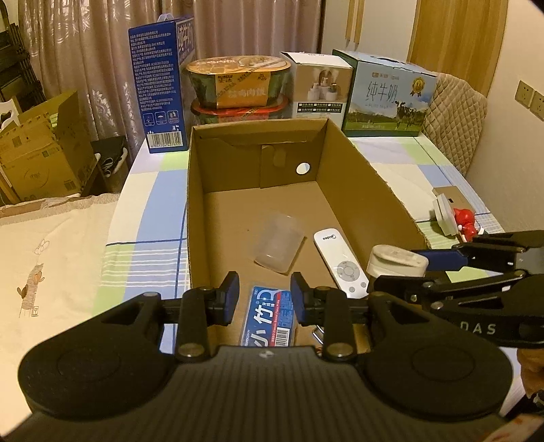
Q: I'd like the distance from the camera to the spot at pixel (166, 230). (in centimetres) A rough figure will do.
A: around 37 cm
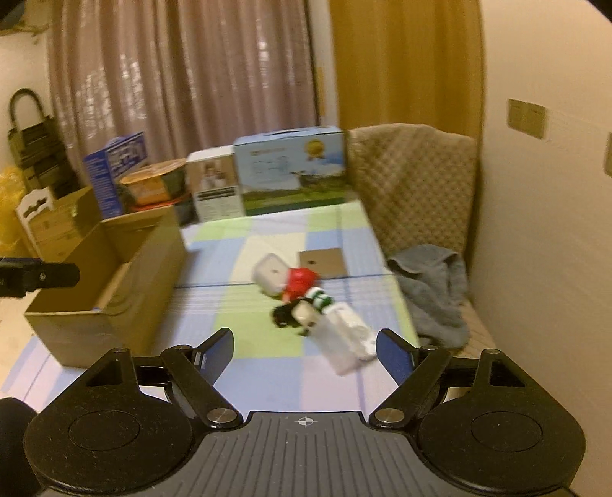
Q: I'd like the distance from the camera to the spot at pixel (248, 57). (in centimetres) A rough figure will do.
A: around 127 cm
